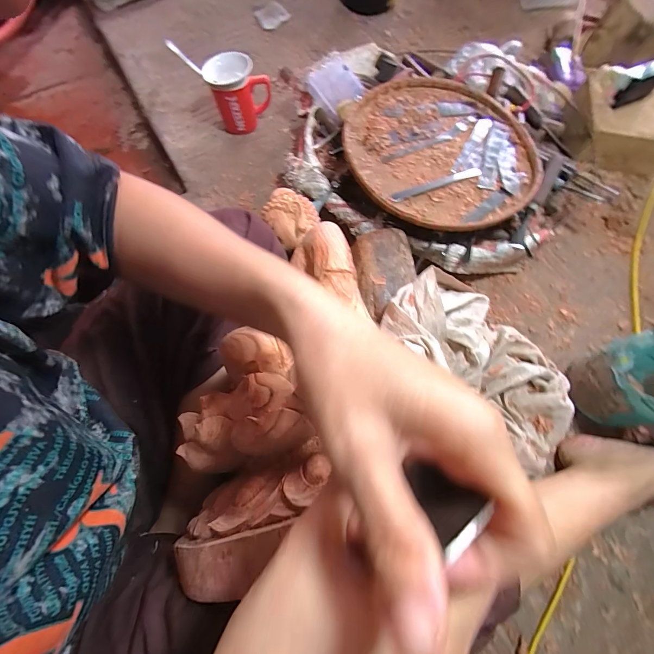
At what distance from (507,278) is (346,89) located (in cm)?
45.0

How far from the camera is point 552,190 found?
20.10 inches

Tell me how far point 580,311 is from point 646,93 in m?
0.418

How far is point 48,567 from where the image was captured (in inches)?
7.62

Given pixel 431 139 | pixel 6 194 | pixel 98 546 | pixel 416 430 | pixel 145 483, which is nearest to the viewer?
pixel 416 430

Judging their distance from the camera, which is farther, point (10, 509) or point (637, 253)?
point (637, 253)

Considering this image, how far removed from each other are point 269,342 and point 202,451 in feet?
0.318

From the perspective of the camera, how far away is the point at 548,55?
0.736 metres

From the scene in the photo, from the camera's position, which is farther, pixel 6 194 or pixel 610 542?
pixel 610 542

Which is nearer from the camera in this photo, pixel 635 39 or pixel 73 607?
pixel 73 607

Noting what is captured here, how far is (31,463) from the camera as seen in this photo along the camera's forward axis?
0.593 feet

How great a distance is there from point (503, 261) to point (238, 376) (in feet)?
1.422

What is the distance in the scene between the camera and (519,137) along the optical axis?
50.2cm

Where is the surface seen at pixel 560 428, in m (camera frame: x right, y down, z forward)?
(0.275, 0.120, 0.363)

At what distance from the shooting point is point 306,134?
54.5 centimetres

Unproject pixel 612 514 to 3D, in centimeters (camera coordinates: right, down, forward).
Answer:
(28.2, 18.5, 30.5)

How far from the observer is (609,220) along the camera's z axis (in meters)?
0.550

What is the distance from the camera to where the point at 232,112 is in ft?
1.972

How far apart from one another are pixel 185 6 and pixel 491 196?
1.039 meters

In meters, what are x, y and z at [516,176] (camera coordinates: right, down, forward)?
(0.289, -0.229, 0.471)

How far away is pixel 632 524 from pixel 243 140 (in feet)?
2.949

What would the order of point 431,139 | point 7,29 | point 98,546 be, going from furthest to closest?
1. point 7,29
2. point 431,139
3. point 98,546

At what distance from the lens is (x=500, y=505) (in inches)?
3.72
